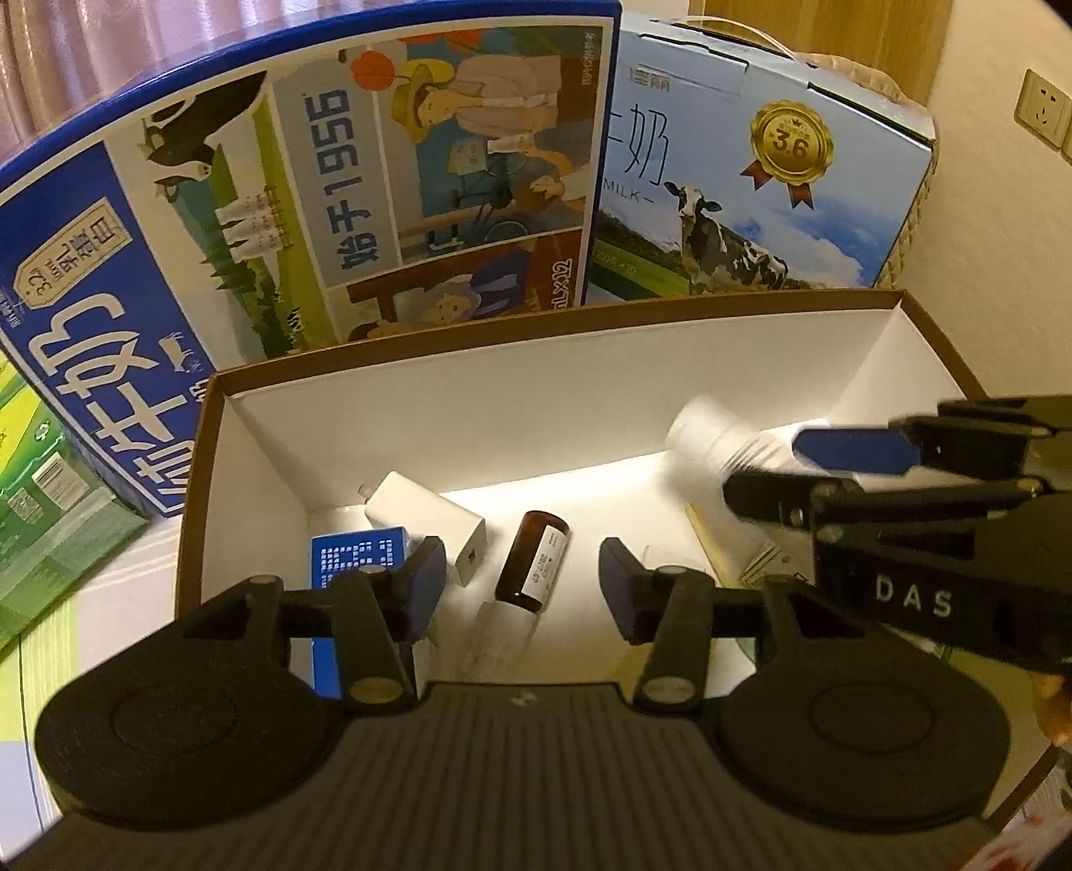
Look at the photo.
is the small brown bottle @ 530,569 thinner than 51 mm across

yes

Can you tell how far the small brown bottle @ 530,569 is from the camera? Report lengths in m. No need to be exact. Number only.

0.22

